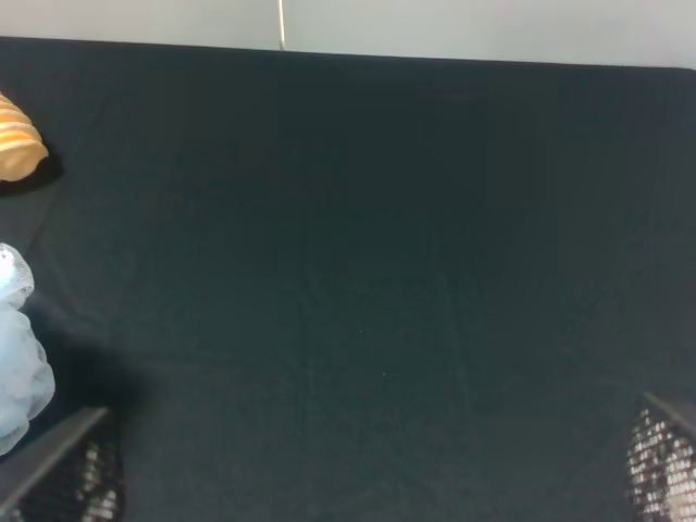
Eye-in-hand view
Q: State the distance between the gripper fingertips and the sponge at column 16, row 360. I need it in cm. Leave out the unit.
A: 28.2
